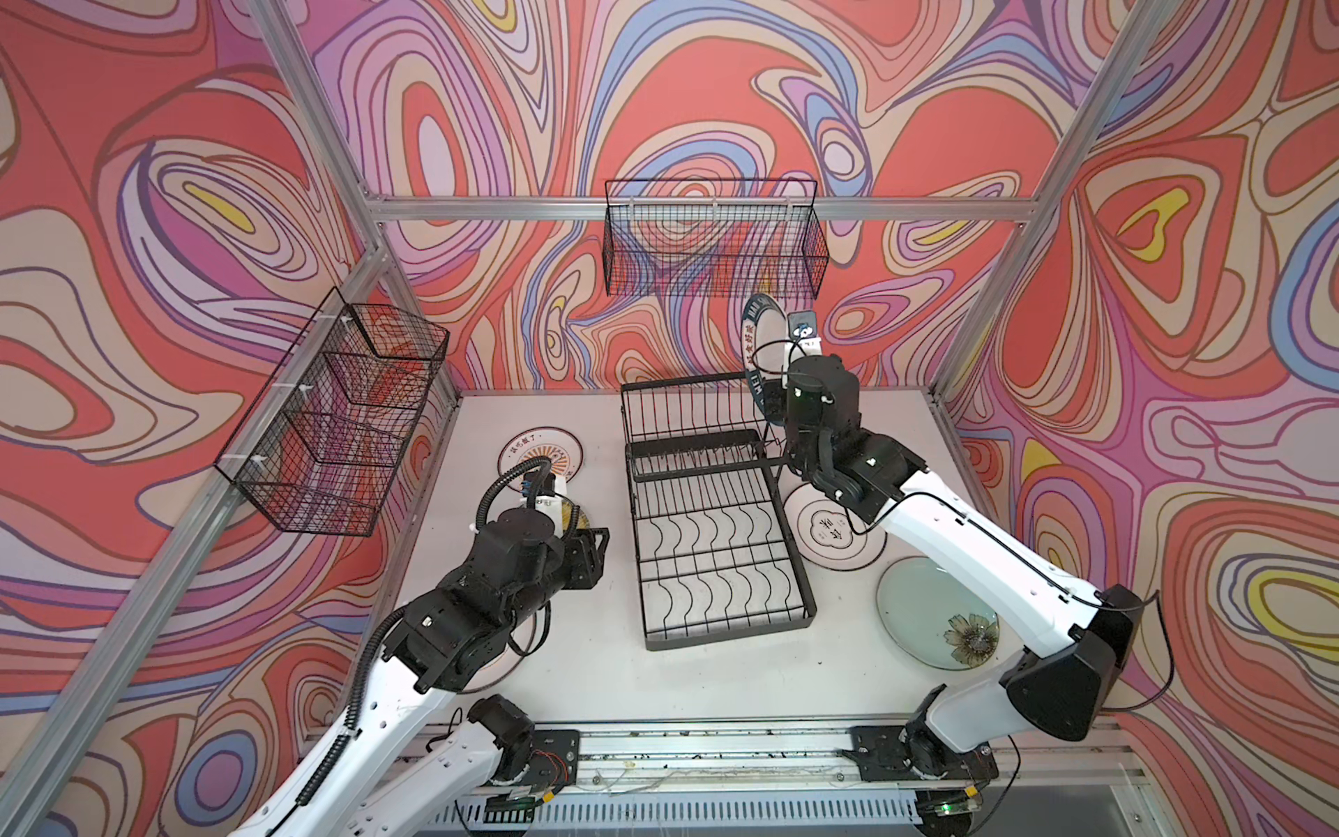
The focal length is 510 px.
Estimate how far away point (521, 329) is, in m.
1.140
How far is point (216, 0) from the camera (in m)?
0.630
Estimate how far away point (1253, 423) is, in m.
0.586
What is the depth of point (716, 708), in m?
0.801
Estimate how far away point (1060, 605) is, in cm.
42.6
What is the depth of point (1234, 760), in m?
0.618
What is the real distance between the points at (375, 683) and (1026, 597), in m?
0.562
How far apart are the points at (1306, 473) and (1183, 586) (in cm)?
20.3
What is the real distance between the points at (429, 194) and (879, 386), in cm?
106.1
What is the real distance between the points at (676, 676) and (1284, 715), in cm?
72.3
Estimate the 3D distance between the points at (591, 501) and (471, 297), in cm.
49.7
